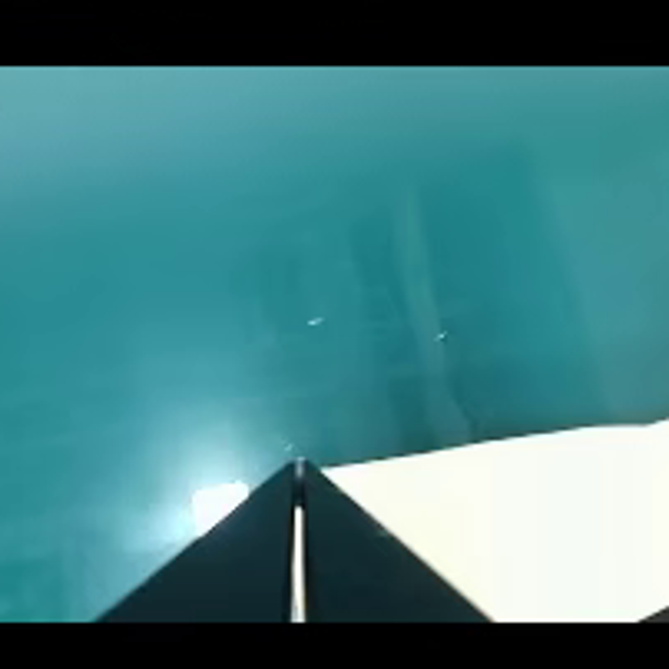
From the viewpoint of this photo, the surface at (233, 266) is twenty inches away.
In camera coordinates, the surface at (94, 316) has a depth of nineteen inches.
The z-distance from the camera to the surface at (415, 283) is twenty inches.
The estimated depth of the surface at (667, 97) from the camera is twenty-one inches.
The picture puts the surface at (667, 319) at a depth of nineteen inches.
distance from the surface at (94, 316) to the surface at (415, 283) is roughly eight inches
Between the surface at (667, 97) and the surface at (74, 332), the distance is sixteen inches.
